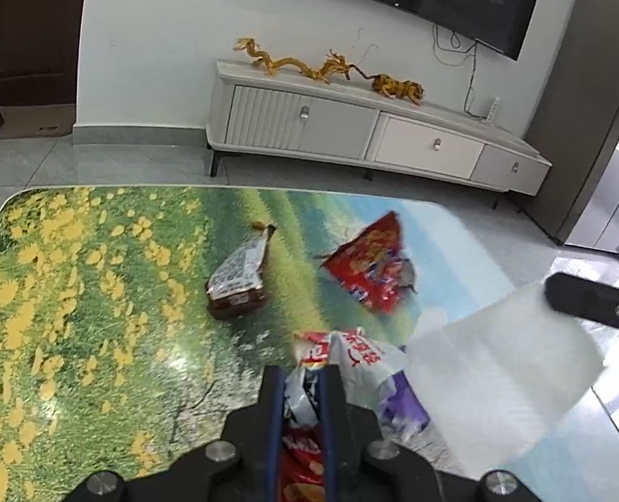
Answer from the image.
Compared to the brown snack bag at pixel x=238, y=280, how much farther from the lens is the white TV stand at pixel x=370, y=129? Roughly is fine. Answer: My estimate is 48 inches.
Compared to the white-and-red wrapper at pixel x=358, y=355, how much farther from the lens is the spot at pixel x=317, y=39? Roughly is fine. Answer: My estimate is 53 inches.
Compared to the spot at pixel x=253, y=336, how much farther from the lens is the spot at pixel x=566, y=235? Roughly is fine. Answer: My estimate is 61 inches.
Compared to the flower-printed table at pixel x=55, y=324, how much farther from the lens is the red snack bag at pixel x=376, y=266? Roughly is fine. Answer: My estimate is 4 inches.
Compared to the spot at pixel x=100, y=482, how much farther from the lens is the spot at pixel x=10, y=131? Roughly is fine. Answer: My estimate is 54 inches.
